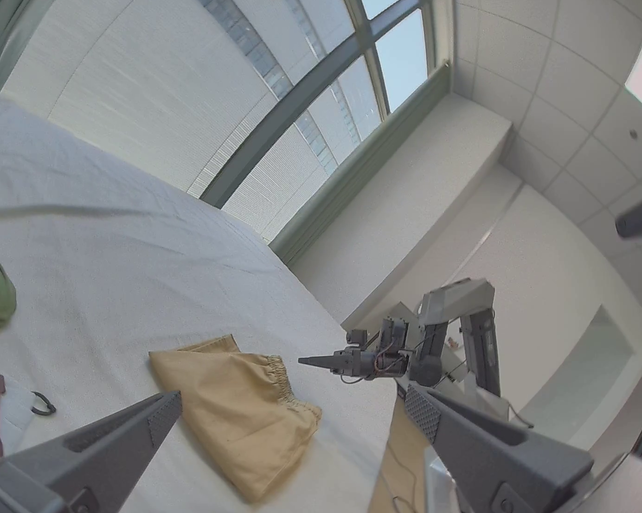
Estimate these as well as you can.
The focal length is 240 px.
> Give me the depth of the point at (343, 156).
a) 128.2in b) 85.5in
b
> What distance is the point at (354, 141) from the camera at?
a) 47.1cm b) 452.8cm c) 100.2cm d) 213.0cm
d
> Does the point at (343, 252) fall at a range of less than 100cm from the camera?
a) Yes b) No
b
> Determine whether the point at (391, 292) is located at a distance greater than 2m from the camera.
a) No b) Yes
b
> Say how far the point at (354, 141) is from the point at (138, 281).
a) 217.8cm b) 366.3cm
a
